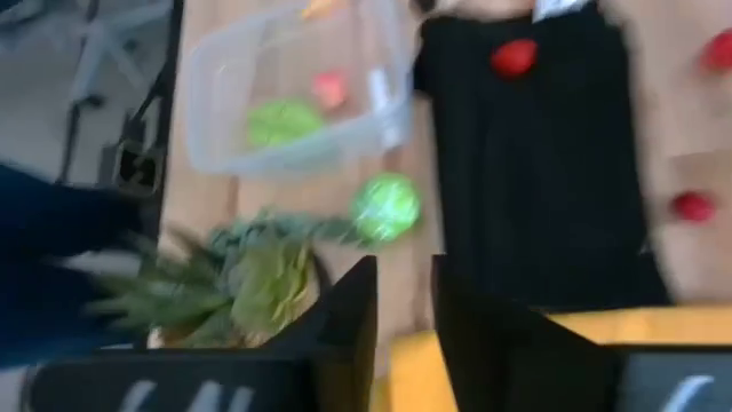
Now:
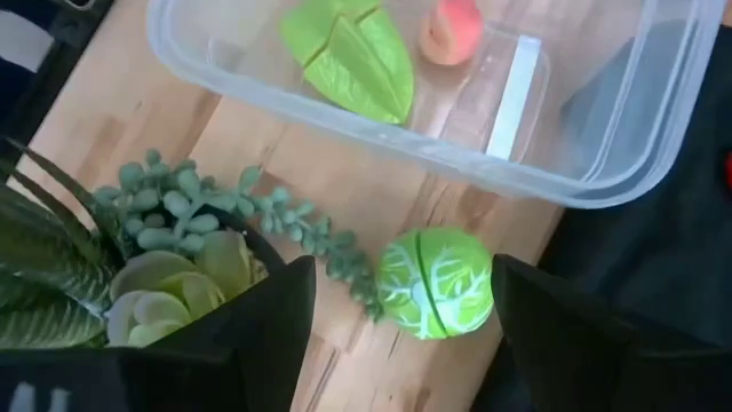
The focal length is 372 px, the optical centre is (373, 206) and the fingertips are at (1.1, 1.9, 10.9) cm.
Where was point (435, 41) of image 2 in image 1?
[323, 100]
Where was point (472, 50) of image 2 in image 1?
[344, 91]
